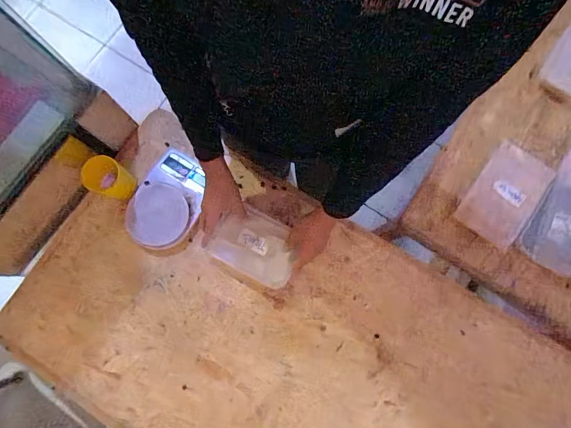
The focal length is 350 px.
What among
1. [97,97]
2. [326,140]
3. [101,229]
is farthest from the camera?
[101,229]

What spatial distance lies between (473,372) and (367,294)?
0.248 metres

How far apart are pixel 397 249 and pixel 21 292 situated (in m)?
0.768

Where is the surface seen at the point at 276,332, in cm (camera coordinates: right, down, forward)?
(-1.9, 23.5, 68.9)

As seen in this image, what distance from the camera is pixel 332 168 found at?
573 millimetres

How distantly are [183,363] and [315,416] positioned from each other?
0.275m

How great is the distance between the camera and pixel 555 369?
2.232ft

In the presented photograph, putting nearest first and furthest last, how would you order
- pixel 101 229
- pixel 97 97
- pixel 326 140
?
pixel 326 140
pixel 97 97
pixel 101 229

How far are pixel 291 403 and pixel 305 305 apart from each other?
18.4 centimetres

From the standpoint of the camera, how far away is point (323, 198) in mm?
586

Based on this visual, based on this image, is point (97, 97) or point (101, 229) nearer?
point (97, 97)

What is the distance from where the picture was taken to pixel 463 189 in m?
0.723

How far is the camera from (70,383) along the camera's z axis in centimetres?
68.3

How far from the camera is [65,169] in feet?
2.415

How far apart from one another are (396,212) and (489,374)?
0.357m

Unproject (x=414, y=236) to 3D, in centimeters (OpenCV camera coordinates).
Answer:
(26.7, 4.6, 72.2)

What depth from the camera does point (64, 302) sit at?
0.704 m

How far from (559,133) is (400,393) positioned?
2.142 ft

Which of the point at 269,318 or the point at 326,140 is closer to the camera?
the point at 326,140

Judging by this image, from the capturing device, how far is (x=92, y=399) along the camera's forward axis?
0.677 m

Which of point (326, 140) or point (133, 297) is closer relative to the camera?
point (326, 140)

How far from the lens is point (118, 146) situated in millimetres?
739

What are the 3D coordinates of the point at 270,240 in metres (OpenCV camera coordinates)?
(-0.030, 0.052, 0.680)
